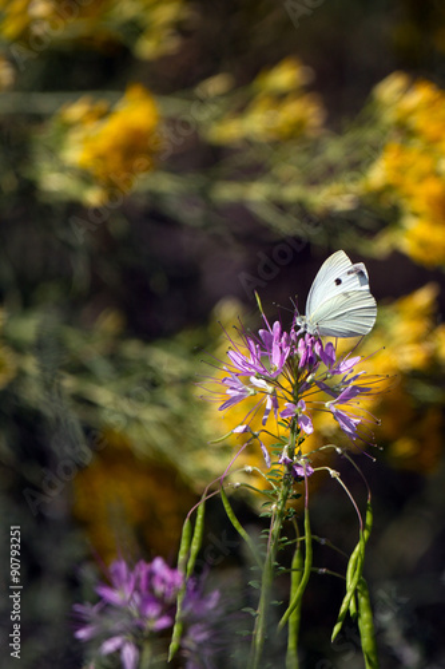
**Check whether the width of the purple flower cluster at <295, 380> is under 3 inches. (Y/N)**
Y.

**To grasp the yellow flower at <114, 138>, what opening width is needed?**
I'd put it at 1.6 inches.

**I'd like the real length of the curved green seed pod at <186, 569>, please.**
That's around 1.9 inches.

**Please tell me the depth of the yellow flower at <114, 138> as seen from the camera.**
Approximately 17.0 inches.

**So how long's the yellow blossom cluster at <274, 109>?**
Around 2.2 inches, longest side.

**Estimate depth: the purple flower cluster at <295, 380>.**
Looks like 11.1 inches.

